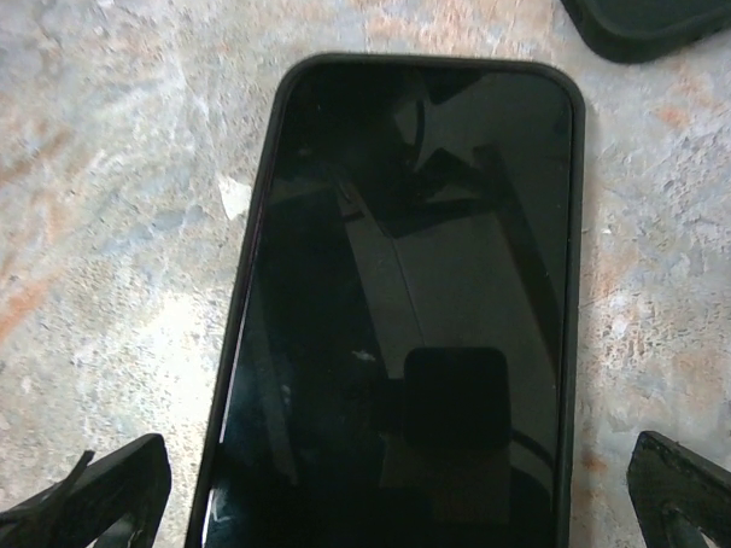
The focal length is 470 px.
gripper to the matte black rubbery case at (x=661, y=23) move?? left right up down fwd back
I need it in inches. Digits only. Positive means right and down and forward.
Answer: (2.5, -3.2, 2.4)
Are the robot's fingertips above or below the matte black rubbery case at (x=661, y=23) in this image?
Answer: below
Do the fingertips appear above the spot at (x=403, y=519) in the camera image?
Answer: yes
